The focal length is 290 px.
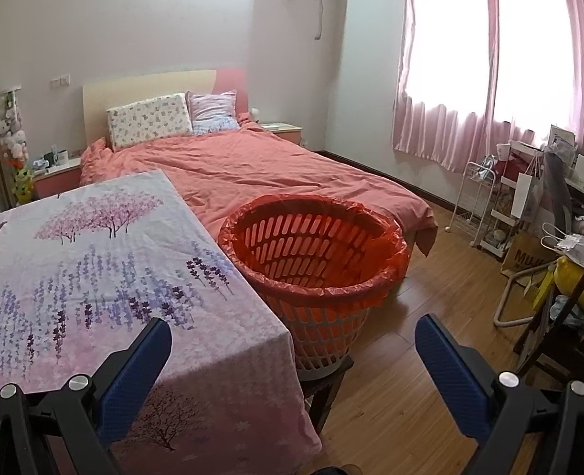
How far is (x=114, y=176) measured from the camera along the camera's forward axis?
137.1 cm

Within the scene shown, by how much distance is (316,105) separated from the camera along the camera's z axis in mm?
3144

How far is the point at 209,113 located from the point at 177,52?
0.657 metres

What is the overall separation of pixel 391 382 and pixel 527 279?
1.223m

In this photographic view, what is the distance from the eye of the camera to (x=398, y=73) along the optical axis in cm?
239.4

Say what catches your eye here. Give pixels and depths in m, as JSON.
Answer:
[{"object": "salmon cover", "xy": [271, 167], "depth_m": 1.543}, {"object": "red bag", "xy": [314, 253], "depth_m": 0.601}, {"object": "white rack", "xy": [486, 206], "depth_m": 1.754}]

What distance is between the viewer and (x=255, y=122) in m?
2.527

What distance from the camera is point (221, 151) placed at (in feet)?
5.927

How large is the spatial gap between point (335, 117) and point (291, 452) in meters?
3.357

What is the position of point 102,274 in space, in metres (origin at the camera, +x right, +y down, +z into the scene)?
(-0.239, 0.047, 0.316)

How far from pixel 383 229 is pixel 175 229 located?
327mm

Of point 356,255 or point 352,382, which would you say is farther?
point 352,382

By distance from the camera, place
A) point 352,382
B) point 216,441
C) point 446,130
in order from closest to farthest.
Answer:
point 216,441
point 352,382
point 446,130

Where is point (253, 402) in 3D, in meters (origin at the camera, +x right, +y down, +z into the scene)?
(-0.040, 0.169, 0.268)

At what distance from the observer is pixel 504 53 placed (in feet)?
4.769

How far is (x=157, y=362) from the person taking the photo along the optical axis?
0.095 m

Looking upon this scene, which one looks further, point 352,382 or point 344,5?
point 344,5

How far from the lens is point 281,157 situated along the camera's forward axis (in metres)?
1.719
